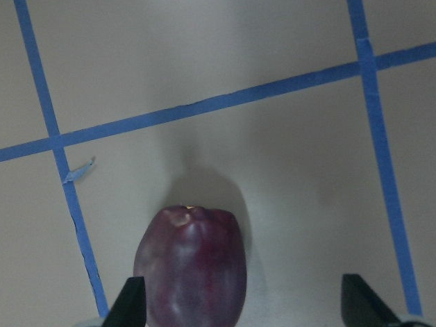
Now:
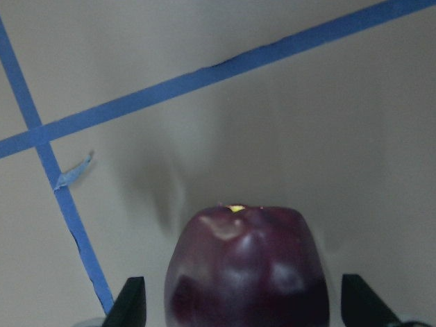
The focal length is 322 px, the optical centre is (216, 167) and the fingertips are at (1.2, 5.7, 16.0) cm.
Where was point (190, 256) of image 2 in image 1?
[156, 238]
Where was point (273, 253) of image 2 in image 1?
[209, 239]
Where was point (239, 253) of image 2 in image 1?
[185, 236]
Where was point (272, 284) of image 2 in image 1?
[206, 262]
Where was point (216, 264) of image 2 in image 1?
[169, 243]
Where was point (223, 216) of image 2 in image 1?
[178, 211]
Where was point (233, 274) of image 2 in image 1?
[179, 251]
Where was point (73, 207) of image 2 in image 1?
[76, 198]
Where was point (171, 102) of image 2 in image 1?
[155, 127]
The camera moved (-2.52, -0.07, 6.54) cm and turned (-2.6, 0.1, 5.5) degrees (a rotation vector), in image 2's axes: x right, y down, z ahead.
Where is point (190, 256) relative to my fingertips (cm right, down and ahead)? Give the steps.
Same point in image 1: (156, 238)
Lens distortion: small
Corrected for the turn = (156, 238) rotated by (2.6, -0.1, -5.5) degrees = (162, 228)
Shift in x = 162 - 190 = -28 px
Pixels from centre = 162 - 216 = -54 px
Depth = (focal length × move right - pixels from centre × move ahead) / shift = (322 × (-2.52) - (-54) × 6.54) / (-28) = (-811.44 - (-353.16)) / (-28) = -458.28 / (-28) = 16.4 cm
Right of the camera = (x - centre x) × depth / focal length = (190 - 216) × 16.4 / 322 = -1.3 cm
Down from the camera = (y - centre y) × depth / focal length = (256 - 167) × 16.4 / 322 = 4.5 cm
Offset = (right, down, depth) - fingertips = (-1.3, 4.5, 16.4) - (1.2, 5.7, 16.0) = (-2.5, -1.2, 0.4) cm
Would the fingertips close on that exact spot? maybe
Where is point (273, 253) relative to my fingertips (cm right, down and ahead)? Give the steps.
Same point in image 1: (209, 239)
Lens distortion: small
Corrected for the turn = (209, 239) rotated by (2.6, -0.1, -5.5) degrees = (215, 224)
Shift in x = 215 - 273 = -58 px
Pixels from centre = 215 - 216 = -1 px
Depth = (focal length × move right - pixels from centre × move ahead) / shift = (322 × (-2.52) - (-1) × 6.54) / (-58) = (-811.44 - (-6.54)) / (-58) = -804.9 / (-58) = 13.9 cm
Right of the camera = (x - centre x) × depth / focal length = (273 - 216) × 13.9 / 322 = 2.5 cm
Down from the camera = (y - centre y) × depth / focal length = (253 - 167) × 13.9 / 322 = 3.7 cm
Offset = (right, down, depth) - fingertips = (2.5, 3.7, 13.9) - (1.2, 5.7, 16.0) = (1.3, -2.0, -2.1) cm
Would the fingertips close on that exact spot? no
